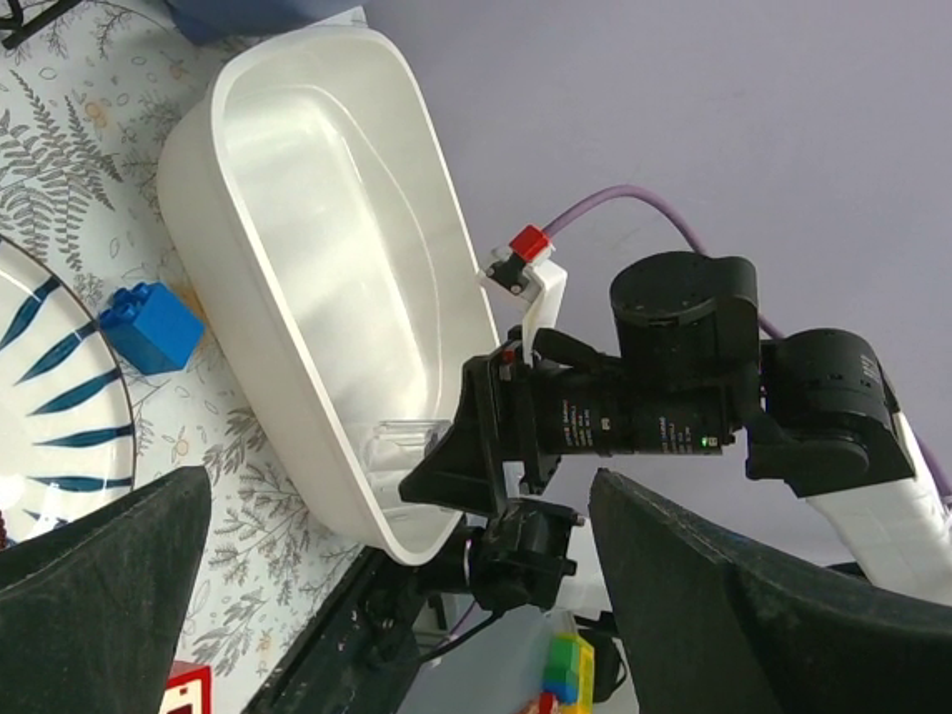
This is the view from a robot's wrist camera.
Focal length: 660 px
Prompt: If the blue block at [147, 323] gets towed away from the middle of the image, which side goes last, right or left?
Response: right

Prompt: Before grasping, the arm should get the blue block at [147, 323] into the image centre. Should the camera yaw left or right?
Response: left

